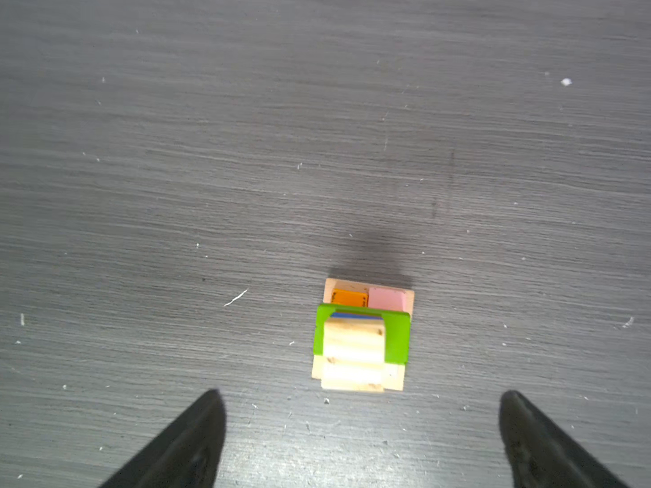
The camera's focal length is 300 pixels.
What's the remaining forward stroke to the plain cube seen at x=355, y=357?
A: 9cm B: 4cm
B
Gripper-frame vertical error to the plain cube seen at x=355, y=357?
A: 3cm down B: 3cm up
A
